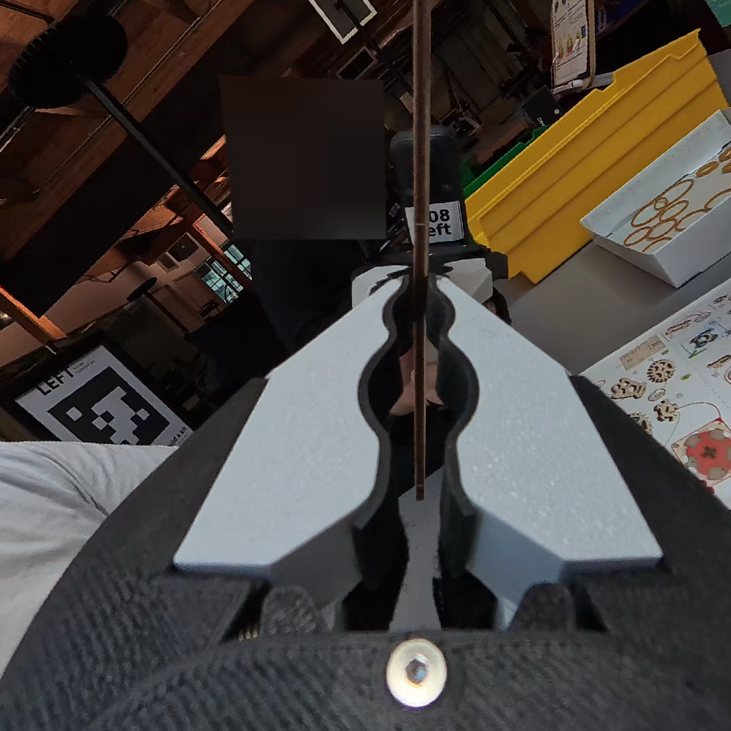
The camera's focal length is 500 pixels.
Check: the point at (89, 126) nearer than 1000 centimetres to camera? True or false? true
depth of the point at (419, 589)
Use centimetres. 31.5 centimetres
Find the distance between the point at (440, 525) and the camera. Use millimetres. 347 millimetres
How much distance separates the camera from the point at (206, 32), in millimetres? 4639 millimetres
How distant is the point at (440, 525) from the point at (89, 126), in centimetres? 589.6 centimetres
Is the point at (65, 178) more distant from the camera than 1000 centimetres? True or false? false
